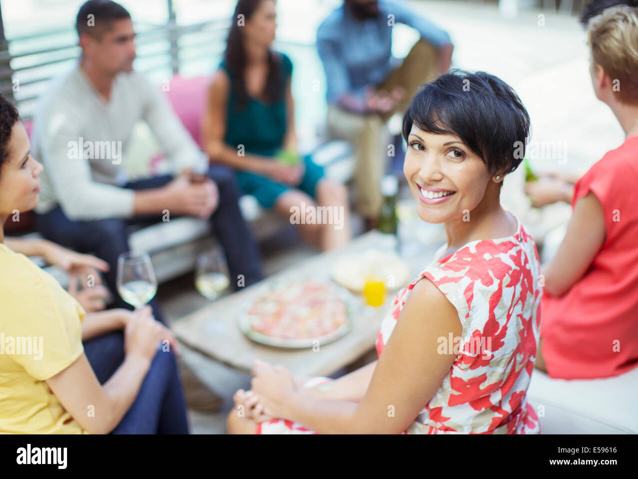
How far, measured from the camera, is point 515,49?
7669mm

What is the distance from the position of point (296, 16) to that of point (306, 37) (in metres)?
1.64

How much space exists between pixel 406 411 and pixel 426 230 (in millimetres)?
1526

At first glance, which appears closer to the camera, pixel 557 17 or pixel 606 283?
pixel 606 283

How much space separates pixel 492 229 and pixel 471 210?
5 cm

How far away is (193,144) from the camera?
320 cm

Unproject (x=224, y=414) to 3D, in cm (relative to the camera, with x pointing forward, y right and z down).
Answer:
(232, -35, 65)

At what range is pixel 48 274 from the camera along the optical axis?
1289 millimetres

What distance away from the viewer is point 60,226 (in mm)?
2644

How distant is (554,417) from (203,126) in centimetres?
237

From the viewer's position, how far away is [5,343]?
1.16m

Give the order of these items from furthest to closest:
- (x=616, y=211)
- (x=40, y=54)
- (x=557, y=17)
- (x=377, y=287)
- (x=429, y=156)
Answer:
(x=557, y=17) → (x=40, y=54) → (x=377, y=287) → (x=616, y=211) → (x=429, y=156)

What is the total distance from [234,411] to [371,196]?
2.43 m

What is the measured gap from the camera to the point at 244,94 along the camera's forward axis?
10.6ft

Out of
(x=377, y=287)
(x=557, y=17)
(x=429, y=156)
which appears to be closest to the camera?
(x=429, y=156)

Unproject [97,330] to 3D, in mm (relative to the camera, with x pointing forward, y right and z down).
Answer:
(1690, -603, 247)

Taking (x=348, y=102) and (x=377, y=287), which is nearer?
(x=377, y=287)

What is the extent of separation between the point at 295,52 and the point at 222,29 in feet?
3.73

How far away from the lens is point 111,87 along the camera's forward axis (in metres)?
2.77

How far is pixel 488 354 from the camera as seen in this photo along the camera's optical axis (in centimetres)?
111

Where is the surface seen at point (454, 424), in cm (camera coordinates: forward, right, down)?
(118, 26, 35)

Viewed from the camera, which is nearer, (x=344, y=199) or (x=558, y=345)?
(x=558, y=345)

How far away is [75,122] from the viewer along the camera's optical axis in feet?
8.48
